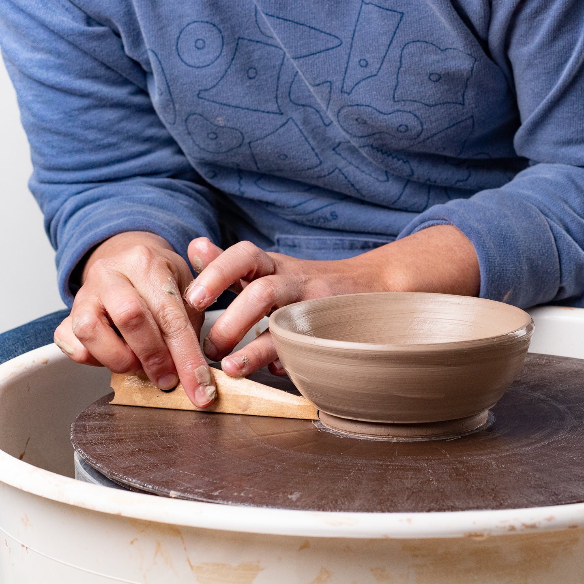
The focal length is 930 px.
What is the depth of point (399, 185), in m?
0.914
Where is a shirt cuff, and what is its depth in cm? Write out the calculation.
Position in the image: (503, 245)
Edges: (448, 202), (557, 288)
Span in the image = sqrt((557 - 448)**2 + (288 - 202)**2) = 139 px
Actual span ~ 11.2 cm
Distance = focal length * actual span / span in the image = 930 * 11.2 / 139 = 74.9 cm
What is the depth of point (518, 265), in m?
0.735
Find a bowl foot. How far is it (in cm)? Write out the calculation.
Position in the image: (406, 428)
Edges: (323, 428), (492, 421)
Span in the image = sqrt((492 - 323)**2 + (428 - 421)**2) = 169 px
Actual span ~ 10.1 cm
Distance = focal length * actual span / span in the image = 930 * 10.1 / 169 = 55.6 cm
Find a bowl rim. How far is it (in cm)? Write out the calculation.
Position in the image: (402, 348)
Edges: (269, 325), (533, 329)
Span in the image = sqrt((533 - 269)**2 + (329 - 325)**2) = 264 px
Actual span ~ 14.9 cm
Distance = focal length * actual span / span in the image = 930 * 14.9 / 264 = 52.5 cm
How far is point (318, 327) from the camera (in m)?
0.620
